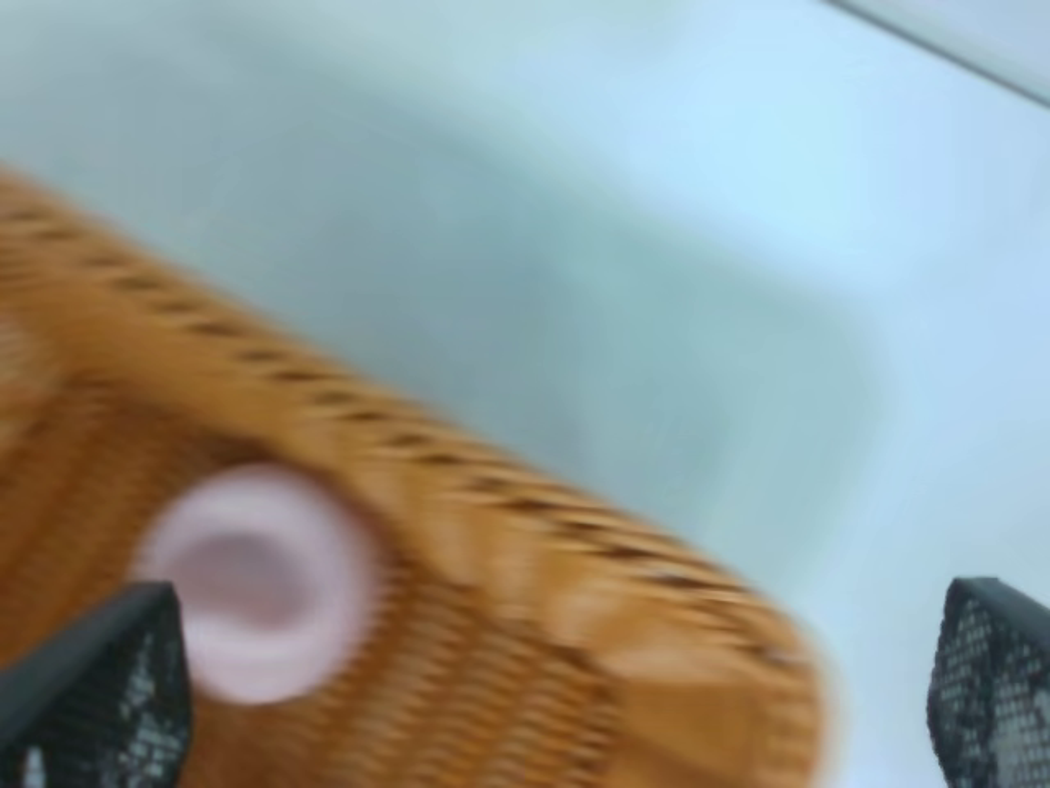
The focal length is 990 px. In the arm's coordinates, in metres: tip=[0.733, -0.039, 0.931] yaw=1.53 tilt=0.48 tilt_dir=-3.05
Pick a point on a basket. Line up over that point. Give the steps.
Basket: pixel (542, 632)
Where the gripper would land: (575, 567)
Offset right in the picture ≈ -0.012 m
Offset up in the picture ≈ -0.027 m
Picture right, in the arm's axes = (cos(yaw), sin(yaw)) = (cos(1.53), sin(1.53)) = (0.041, 0.999)
Picture up, in the arm's axes = (-sin(yaw), cos(yaw)) = (-0.999, 0.041)
Move = offset right * picture right + offset up * picture up = -0.012 * (0.041, 0.999) + (-0.027) * (-0.999, 0.041) = (0.026, -0.013) m
Target = tip + move = (0.733, -0.039) + (0.026, -0.013) = (0.759, -0.052) m
Distance to move = sqrt(0.026^2 + (-0.013)^2) = 0.029 m
Lined up before moving (within 0.02 m)? 0.029 >= 0.02, so no
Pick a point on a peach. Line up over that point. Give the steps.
Peach: pixel (260, 578)
Where the gripper would land: (575, 567)
Offset right in the picture ≈ -0.092 m
Offset up in the picture ≈ -0.006 m
Picture right, in the arm's axes = (cos(yaw), sin(yaw)) = (cos(1.53), sin(1.53)) = (0.041, 0.999)
Picture up, in the arm's axes = (-sin(yaw), cos(yaw)) = (-0.999, 0.041)
Move = offset right * picture right + offset up * picture up = -0.092 * (0.041, 0.999) + (-0.006) * (-0.999, 0.041) = (0.002, -0.092) m
Target = tip + move = (0.733, -0.039) + (0.002, -0.092) = (0.735, -0.131) m
Distance to move = sqrt(0.002^2 + (-0.092)^2) = 0.092 m
Lined up before moving (within 0.02 m)? 0.092 >= 0.02, so no
